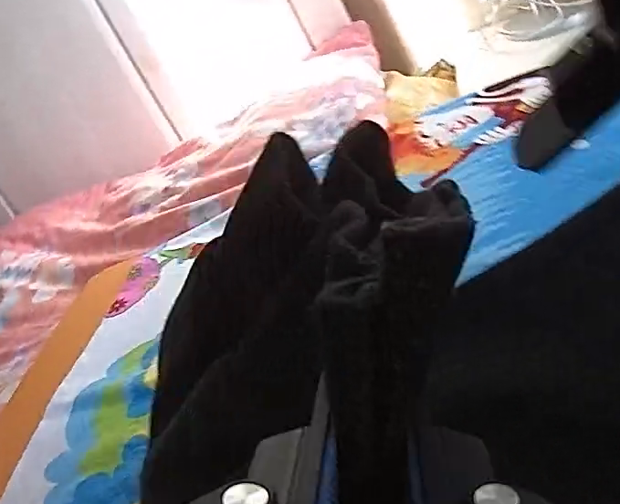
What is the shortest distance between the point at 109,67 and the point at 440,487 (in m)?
1.092

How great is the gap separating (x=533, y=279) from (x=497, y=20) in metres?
0.714

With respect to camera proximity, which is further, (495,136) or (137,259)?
(137,259)

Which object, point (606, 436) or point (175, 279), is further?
point (175, 279)

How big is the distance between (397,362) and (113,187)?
1.016 metres

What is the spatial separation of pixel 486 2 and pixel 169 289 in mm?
683

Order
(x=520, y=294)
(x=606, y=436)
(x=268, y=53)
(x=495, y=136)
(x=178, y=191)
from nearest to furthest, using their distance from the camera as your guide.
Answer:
(x=606, y=436), (x=520, y=294), (x=495, y=136), (x=178, y=191), (x=268, y=53)

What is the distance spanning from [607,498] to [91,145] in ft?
3.787

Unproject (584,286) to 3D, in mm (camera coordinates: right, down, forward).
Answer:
(134, 17, 253)

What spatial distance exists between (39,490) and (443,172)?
1.433 feet

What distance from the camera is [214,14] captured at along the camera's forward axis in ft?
3.008

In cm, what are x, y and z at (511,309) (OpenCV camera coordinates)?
(10.0, 2.9, 26.9)

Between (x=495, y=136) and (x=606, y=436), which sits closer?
(x=606, y=436)

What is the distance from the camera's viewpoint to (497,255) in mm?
337

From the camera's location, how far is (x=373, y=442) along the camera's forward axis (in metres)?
0.099

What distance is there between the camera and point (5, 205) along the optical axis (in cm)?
128.1

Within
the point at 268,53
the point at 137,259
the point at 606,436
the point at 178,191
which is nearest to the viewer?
the point at 606,436

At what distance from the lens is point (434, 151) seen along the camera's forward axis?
19.83 inches

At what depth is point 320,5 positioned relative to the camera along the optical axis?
0.877m

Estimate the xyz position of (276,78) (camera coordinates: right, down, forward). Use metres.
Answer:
(-0.060, -0.289, 0.914)

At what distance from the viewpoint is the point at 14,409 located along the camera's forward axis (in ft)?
1.835

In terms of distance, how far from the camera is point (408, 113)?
71.6 cm

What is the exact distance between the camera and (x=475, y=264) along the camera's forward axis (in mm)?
341
